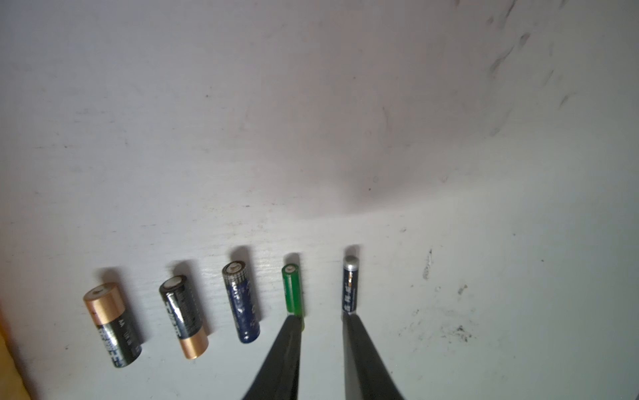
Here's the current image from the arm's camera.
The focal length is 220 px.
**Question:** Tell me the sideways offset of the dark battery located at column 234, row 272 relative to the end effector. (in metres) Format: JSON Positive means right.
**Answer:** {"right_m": -0.05}

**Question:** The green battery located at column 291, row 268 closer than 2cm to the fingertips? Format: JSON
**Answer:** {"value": false}

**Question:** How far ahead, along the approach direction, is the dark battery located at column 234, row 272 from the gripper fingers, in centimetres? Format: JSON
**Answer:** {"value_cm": 3}

